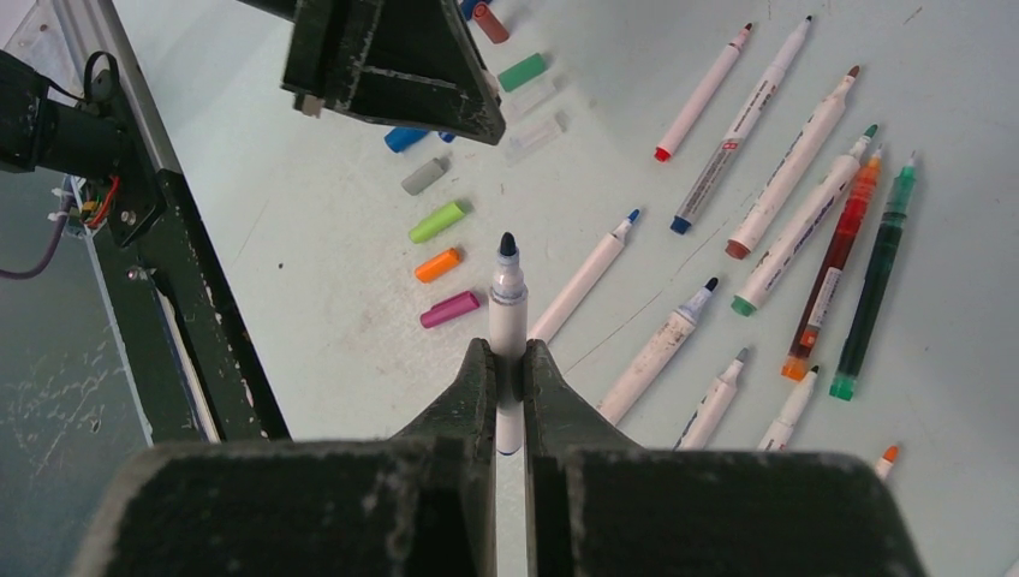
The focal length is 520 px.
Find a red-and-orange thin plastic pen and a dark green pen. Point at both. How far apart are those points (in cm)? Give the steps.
Red-and-orange thin plastic pen: pixel (826, 283), depth ≈ 25.1 cm
Dark green pen: pixel (889, 233), depth ≈ 24.4 cm
Difference in the image plane ≈ 3.5 cm
Depth difference = 25.1 - 24.4 = 0.7 cm
Straight-line distance = √(difference in the image plane² + depth difference²) = √(3.5² + 0.7²) = 3.6 cm
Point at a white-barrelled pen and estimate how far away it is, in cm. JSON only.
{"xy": [606, 251], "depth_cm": 29.8}
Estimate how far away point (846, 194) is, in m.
0.257
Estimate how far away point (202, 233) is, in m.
0.470
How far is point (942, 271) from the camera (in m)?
0.238
